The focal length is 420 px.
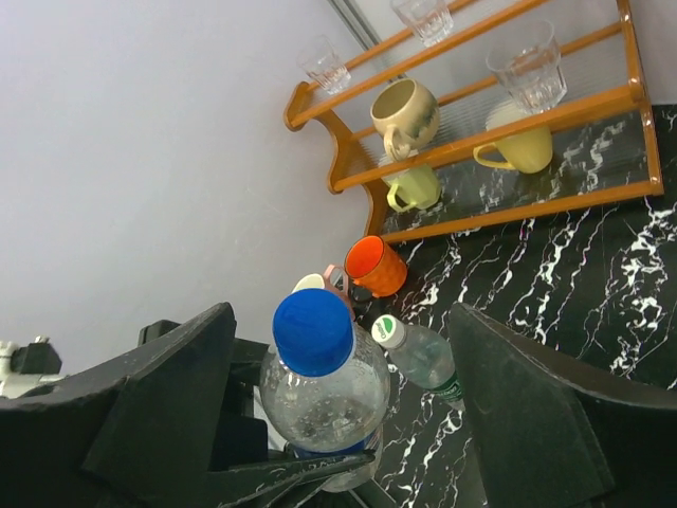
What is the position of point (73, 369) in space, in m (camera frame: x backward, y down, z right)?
(-0.692, 0.188, -0.454)

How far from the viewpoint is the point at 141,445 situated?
8.2 centimetres

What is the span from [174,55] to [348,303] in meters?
0.51

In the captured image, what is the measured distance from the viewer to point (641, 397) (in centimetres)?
6.4

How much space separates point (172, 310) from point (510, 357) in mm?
762

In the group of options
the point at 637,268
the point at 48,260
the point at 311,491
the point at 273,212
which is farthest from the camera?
the point at 273,212

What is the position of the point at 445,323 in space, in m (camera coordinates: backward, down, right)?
(-0.663, 0.104, 0.165)

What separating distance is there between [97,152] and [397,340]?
1.786 ft

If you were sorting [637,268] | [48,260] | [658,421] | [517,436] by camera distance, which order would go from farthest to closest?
[48,260] > [637,268] > [517,436] > [658,421]

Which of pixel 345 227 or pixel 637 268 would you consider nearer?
pixel 637 268

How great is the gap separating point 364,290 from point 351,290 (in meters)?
0.03

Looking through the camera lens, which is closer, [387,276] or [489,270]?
[489,270]

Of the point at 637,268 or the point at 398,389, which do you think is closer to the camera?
the point at 637,268

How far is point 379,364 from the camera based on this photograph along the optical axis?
0.663 ft

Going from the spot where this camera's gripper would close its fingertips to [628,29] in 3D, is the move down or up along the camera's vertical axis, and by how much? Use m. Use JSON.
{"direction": "up", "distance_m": 0.296}

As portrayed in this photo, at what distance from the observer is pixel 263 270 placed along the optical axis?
33.47 inches

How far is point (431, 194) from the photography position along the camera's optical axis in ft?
2.53

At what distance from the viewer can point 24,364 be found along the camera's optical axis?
0.17 m

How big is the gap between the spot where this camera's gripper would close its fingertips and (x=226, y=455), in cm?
14.8

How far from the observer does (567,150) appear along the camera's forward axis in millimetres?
681

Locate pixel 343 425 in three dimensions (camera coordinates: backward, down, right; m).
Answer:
(-0.194, 0.078, 0.000)

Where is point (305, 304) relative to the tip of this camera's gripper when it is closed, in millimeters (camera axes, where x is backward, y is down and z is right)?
(-9, -2, -13)

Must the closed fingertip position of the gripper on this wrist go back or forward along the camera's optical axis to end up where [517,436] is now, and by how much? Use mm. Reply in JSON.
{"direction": "back", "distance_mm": 61}

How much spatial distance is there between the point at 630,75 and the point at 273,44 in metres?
0.56

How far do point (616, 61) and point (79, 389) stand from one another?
2.370ft

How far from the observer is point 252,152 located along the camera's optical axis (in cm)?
77.5

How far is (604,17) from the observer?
545mm
